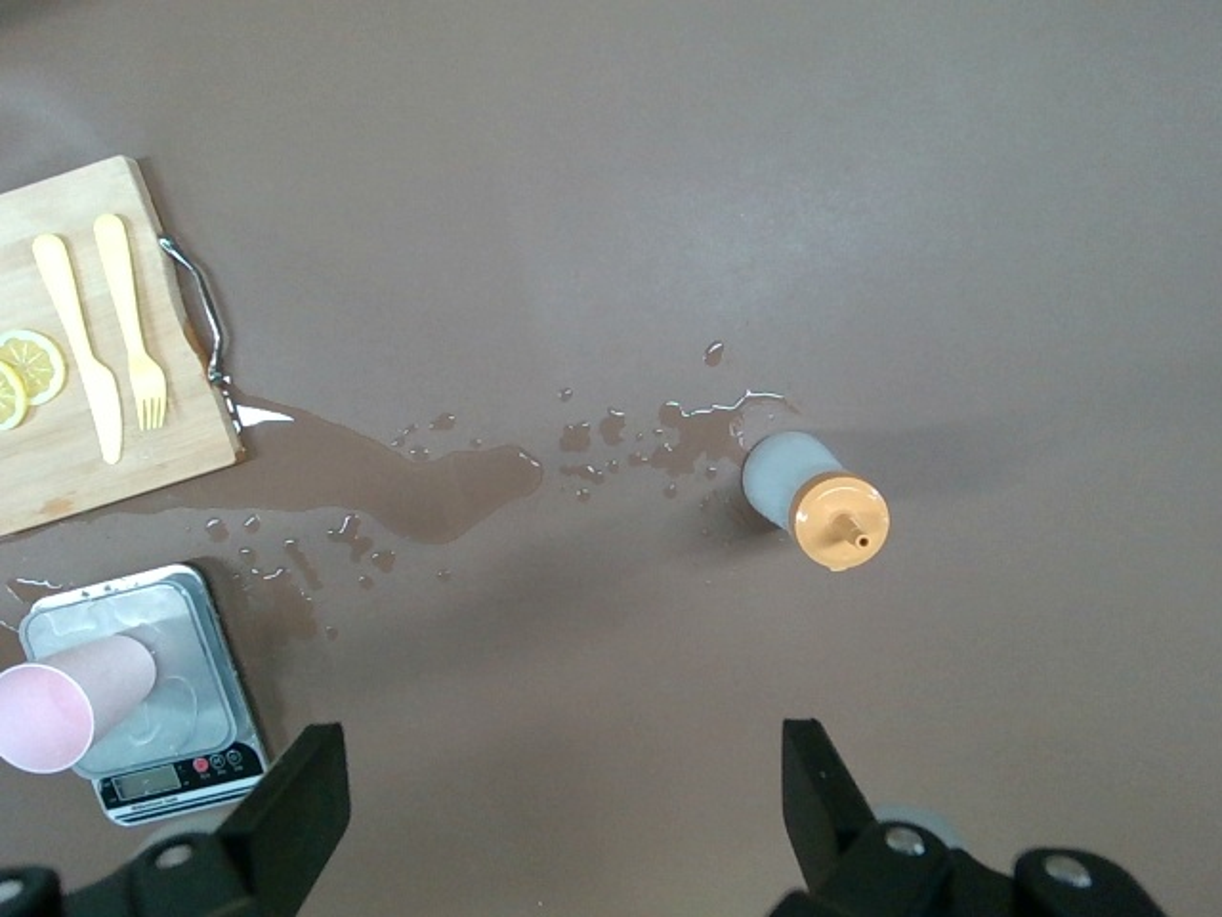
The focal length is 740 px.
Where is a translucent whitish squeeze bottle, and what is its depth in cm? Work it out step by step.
Location: (795, 482)
Edge pixels: (788, 530), (843, 468)
Size in the image = sqrt((843 - 788)**2 + (530 - 468)**2) = 83 px
True size ~ 4.7 cm
Depth = focal length * true size / size in the image = 740 * 4.7 / 83 = 41.9 cm
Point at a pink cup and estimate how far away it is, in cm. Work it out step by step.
Location: (62, 702)
Edge pixels: (59, 654), (89, 747)
Size in the image = sqrt((89 - 59)**2 + (747 - 654)**2) = 98 px
True size ~ 6.5 cm
Depth = focal length * true size / size in the image = 740 * 6.5 / 98 = 49.1 cm
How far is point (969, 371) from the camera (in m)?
0.554
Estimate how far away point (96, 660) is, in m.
0.516
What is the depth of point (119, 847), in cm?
64.0
